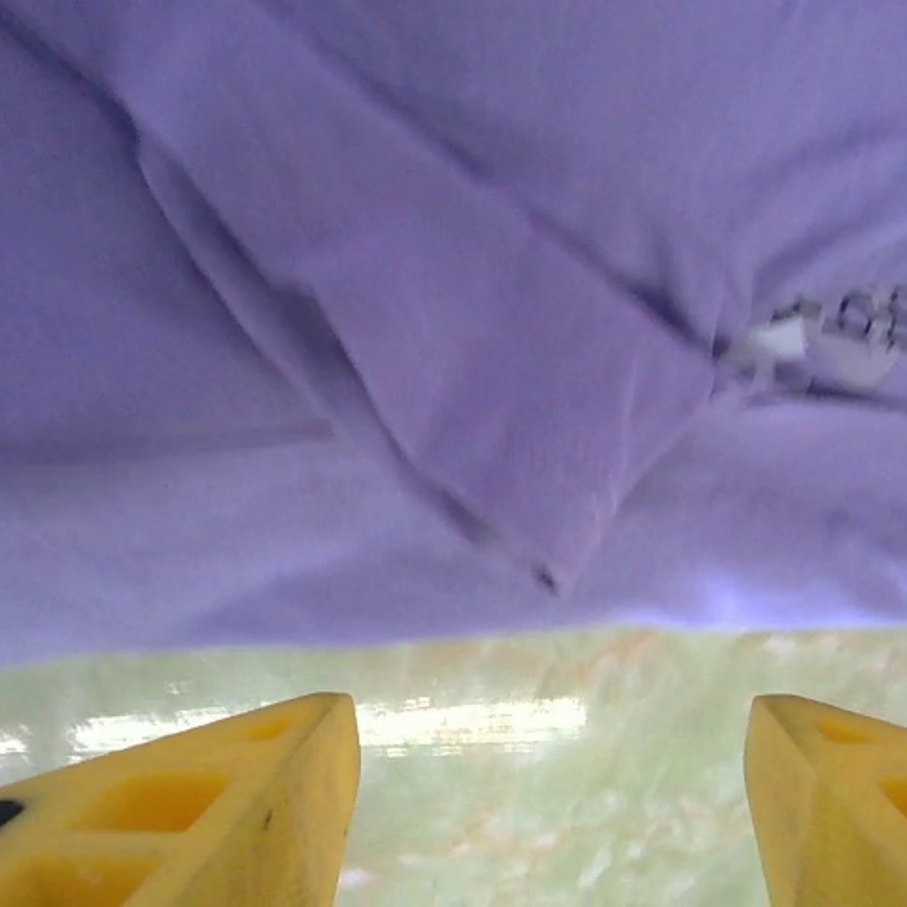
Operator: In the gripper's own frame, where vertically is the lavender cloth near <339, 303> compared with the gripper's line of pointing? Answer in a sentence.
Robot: Move 2.1cm up.
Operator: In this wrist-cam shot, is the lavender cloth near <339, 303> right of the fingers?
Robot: No
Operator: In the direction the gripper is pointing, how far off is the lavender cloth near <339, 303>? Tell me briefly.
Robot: 9.1cm forward.
